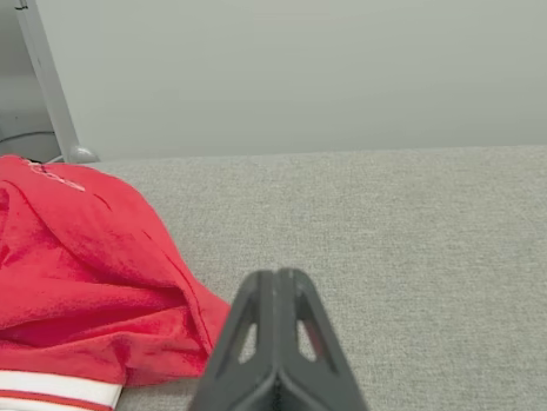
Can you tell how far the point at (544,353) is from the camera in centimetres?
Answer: 26.8 cm.
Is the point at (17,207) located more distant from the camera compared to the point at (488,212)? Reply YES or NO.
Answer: NO.
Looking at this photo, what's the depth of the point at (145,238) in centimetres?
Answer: 27.9 cm.
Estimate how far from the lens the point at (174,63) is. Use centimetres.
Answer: 67.1 cm.
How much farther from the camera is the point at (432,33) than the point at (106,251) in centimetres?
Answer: 34.2 cm.
